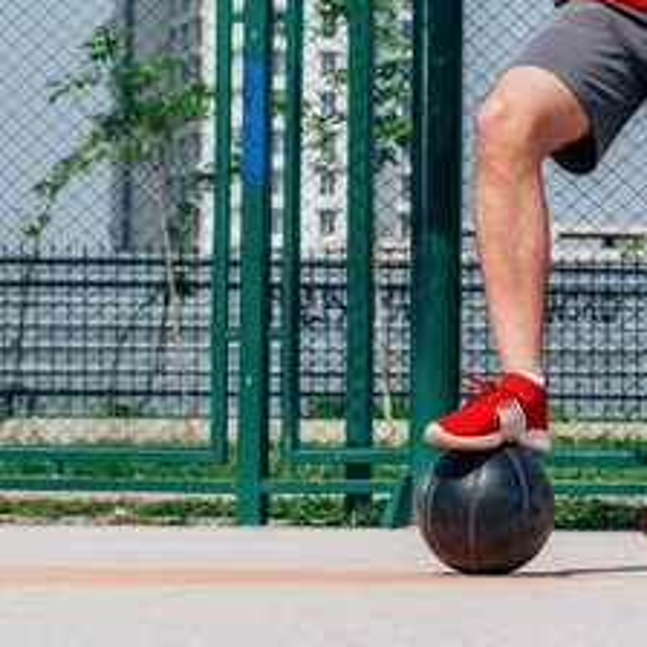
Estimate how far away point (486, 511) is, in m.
8.922
